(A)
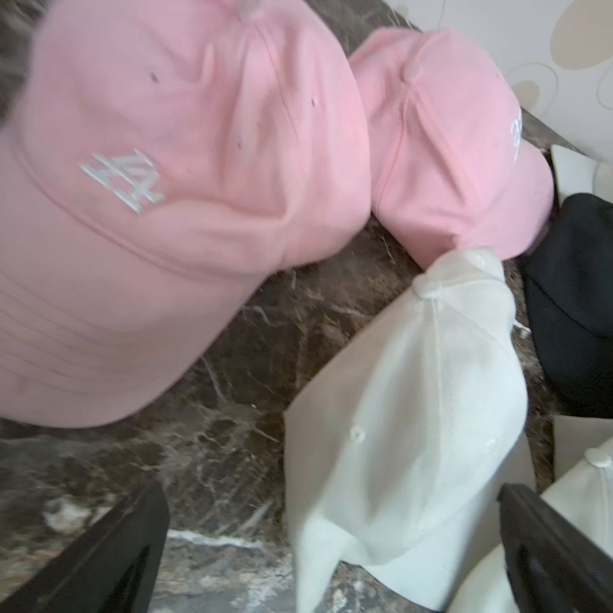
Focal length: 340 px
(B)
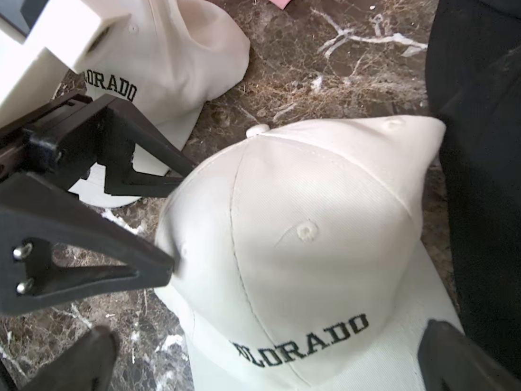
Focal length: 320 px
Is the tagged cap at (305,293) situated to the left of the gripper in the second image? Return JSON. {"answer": false}
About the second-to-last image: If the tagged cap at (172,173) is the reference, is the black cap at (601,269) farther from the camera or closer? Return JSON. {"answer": "farther"}
